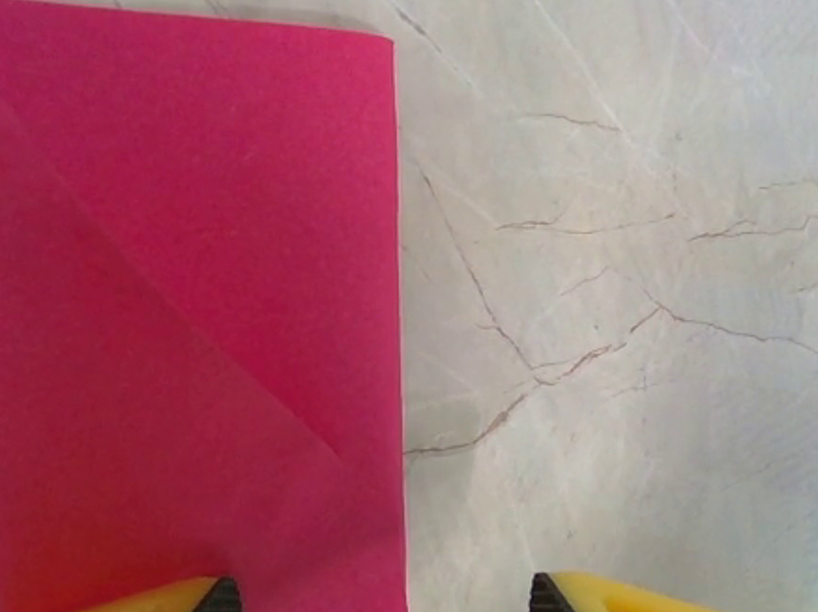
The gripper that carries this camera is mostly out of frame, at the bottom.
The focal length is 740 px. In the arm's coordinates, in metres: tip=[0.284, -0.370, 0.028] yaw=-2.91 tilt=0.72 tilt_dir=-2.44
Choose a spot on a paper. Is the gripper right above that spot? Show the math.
Paper: at (160, 292)
Going straight down, the gripper lands at: (327, 576)
Error right in the picture ≈ -0.022 m
Error up in the picture ≈ 0.041 m
Picture right, in the arm's axes = (cos(yaw), sin(yaw)) = (cos(-2.91), sin(-2.91)) = (-0.973, -0.230)
Picture up, in the arm's axes = (-sin(yaw), cos(yaw)) = (0.230, -0.973)
Move = error right × picture right + error up × picture up = -0.022 × (-0.973, -0.230) + 0.041 × (0.230, -0.973) = (0.031, -0.035) m
New position = tip + move = (0.284, -0.370) + (0.031, -0.035) = (0.315, -0.405) m
Distance to move = √(0.031² + (-0.035)²) = 0.047 m
Lined up (within 0.02 m)? 0.047 ≥ 0.02, so no
